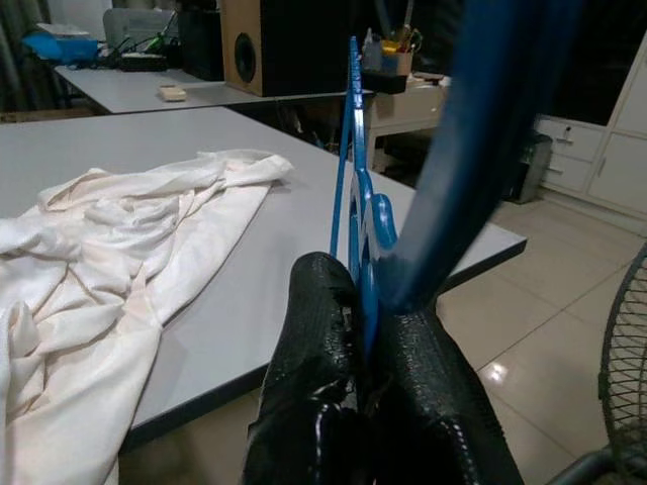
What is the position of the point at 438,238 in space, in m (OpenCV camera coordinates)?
(0.015, 0.000, 0.055)

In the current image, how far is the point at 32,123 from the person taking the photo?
720 millimetres

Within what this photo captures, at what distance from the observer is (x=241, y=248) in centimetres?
36.4

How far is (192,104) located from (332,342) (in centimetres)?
90.2

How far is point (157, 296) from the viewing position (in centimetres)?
28.1

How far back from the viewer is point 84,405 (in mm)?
195

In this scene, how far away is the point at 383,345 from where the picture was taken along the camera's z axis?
0.07 m

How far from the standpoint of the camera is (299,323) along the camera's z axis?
2.66 inches

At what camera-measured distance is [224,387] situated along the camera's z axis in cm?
23.0

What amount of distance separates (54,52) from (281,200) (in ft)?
4.05

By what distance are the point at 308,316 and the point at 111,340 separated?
0.679 feet

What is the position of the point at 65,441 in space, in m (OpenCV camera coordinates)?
(-0.115, 0.090, 0.182)

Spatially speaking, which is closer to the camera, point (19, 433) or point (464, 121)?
point (464, 121)

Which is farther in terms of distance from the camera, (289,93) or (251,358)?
(289,93)

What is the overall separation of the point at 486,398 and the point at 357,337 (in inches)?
0.84

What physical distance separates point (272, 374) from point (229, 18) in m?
1.12

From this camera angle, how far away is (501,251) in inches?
15.51

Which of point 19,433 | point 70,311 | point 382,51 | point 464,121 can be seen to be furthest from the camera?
point 382,51

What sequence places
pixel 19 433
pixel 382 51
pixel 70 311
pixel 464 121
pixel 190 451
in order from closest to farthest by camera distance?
1. pixel 464 121
2. pixel 19 433
3. pixel 70 311
4. pixel 190 451
5. pixel 382 51

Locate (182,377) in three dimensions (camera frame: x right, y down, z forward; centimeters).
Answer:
(-8.1, 7.9, 23.3)

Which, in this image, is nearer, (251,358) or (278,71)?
(251,358)

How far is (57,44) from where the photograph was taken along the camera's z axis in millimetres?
1239

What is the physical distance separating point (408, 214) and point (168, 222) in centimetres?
32.8
